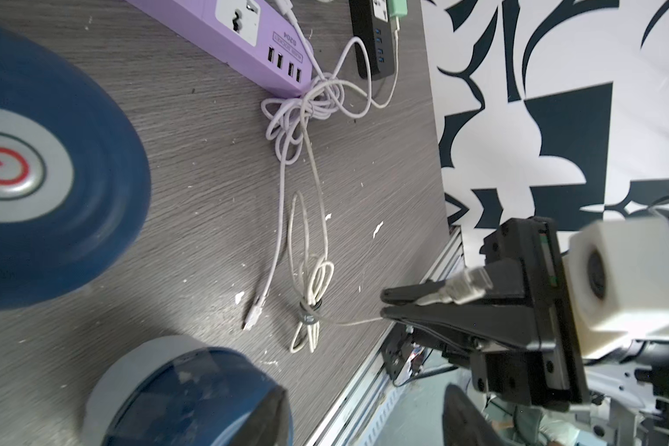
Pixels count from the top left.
Operator: How much lateral travel brings the tool tip in line with the black power strip located at column 370, row 14 in cm?
Robot: 1.4 cm right.
Operator: Depth to the purple power strip located at column 239, row 32, please.
A) 12.4 cm
B) 22.3 cm
Robot: B
Operator: The black power strip located at column 370, row 14: still ahead of the fingertips after they advance 90 cm in the direction they face?
A) No
B) Yes
Robot: A
